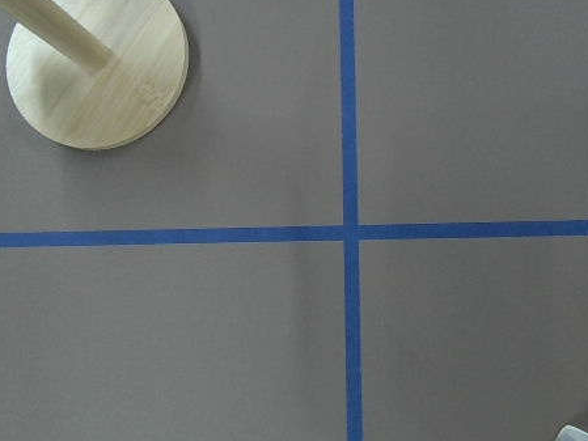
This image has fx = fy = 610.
The range from the camera to pixel 111,348 is 16.5 in.
Pixel 288,229 and pixel 350,60 are 4.8 in apart.
Between pixel 111,348 and pixel 312,351, the distance is 5.3 in.
Measured from the camera, pixel 287,47 is 16.5 in away.
Taking depth into account, pixel 100,348 and pixel 160,325 are 1.7 in apart.
Looking through the camera, pixel 350,60 is about 16.3 in away.
The distance from the camera to pixel 160,325 is 16.4 in.
Along the camera's viewing axis, pixel 288,229 is 16.1 in out.
